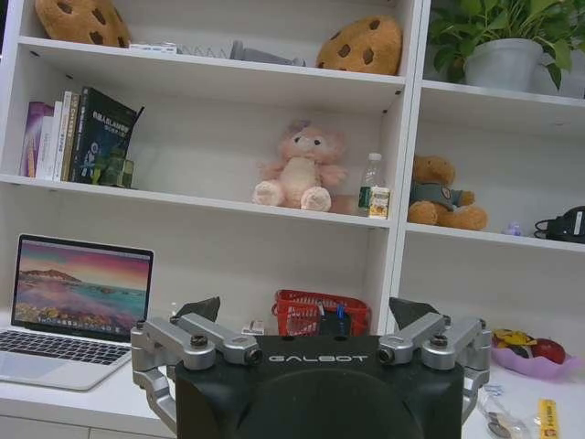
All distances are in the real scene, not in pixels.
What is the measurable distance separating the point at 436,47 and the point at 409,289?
715 millimetres

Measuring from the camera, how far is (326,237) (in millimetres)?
1086

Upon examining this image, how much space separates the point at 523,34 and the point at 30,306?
4.293 ft

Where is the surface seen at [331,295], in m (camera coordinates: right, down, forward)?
(0.130, 0.220, 1.075)

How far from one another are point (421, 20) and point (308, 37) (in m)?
0.354

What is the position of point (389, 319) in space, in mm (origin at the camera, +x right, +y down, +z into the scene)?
(237, 225, 828)

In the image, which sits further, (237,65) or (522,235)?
(522,235)

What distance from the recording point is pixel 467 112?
96.5 cm

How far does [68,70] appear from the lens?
102.1cm

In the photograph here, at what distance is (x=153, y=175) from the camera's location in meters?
1.105

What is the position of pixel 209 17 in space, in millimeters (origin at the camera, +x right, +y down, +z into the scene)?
(-240, -632, 1091)

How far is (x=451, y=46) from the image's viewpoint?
3.146 feet

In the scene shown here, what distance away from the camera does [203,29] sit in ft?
3.583

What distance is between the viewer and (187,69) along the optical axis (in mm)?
916

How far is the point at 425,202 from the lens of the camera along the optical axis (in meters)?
0.864

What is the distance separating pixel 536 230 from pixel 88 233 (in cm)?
137.2

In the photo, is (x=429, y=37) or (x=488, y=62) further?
(x=429, y=37)

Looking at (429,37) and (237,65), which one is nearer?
(237,65)

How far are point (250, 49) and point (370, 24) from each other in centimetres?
33.1

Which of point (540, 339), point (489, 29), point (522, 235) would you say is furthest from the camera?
point (522, 235)

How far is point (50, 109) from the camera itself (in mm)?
952

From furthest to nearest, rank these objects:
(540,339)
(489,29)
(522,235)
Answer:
(522,235) → (540,339) → (489,29)

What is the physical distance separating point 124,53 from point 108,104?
0.179 metres
